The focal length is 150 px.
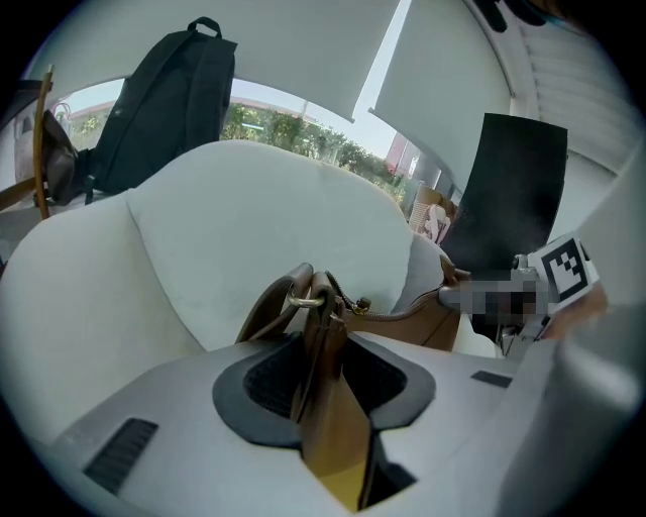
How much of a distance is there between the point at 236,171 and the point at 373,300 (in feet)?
0.885

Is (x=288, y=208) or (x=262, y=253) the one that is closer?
(x=262, y=253)

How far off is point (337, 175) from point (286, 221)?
12.6cm

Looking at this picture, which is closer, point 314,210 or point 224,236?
point 224,236

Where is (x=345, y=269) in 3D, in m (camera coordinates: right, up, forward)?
(0.030, -0.018, 0.212)

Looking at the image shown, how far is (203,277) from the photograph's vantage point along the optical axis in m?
0.118

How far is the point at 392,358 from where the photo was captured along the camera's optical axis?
63mm

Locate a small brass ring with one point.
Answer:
[304,300]

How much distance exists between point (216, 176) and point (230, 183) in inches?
0.69

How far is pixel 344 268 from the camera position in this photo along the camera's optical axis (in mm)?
212

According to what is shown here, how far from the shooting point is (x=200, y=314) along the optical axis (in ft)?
0.381

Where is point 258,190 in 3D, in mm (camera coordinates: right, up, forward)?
(-73, 74, 155)

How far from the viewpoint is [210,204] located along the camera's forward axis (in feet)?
0.409

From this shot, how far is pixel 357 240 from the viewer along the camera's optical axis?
225mm

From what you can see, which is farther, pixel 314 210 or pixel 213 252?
pixel 314 210

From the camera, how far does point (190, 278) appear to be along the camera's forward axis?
11.2 centimetres

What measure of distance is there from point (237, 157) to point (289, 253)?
0.132m

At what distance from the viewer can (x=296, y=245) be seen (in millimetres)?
173
